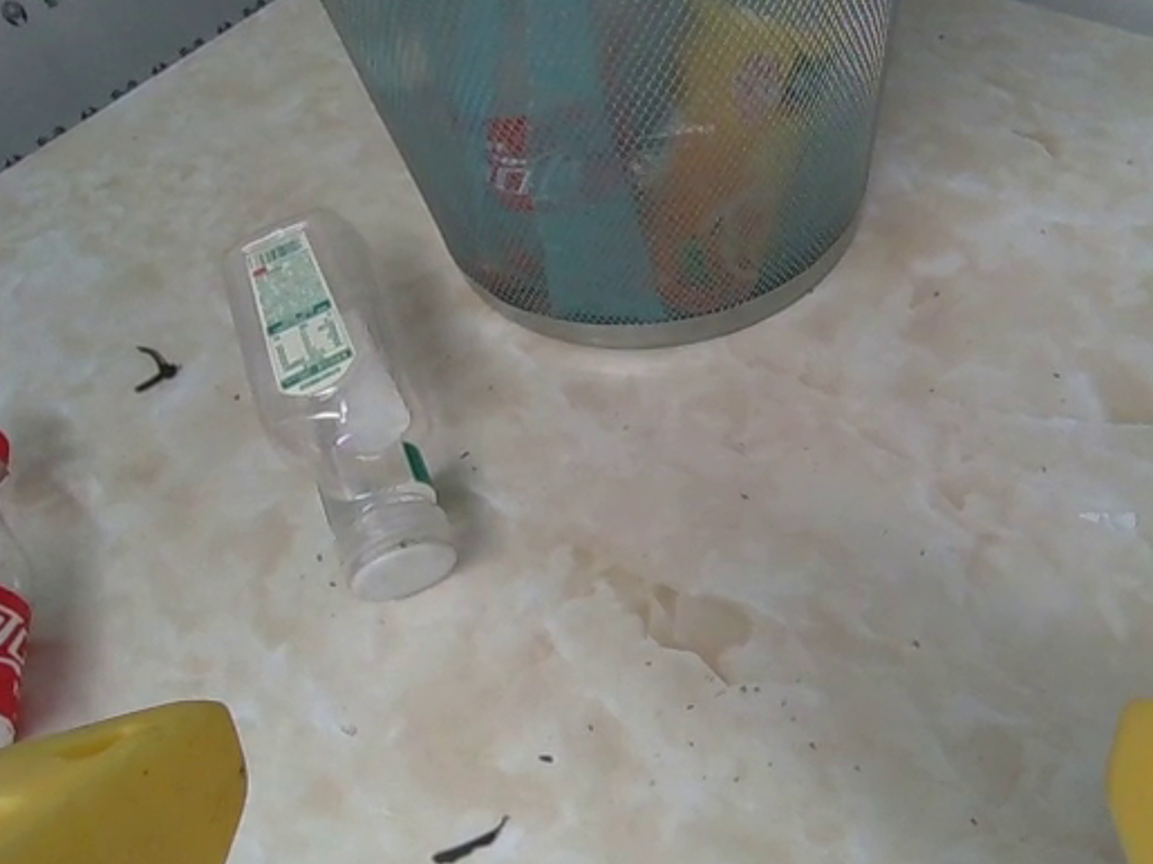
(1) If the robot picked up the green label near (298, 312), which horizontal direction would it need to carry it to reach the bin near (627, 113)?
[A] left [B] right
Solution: [B] right
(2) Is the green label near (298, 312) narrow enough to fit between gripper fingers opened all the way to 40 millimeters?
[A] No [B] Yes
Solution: [B] Yes
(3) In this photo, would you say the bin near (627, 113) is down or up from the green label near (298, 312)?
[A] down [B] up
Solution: [B] up
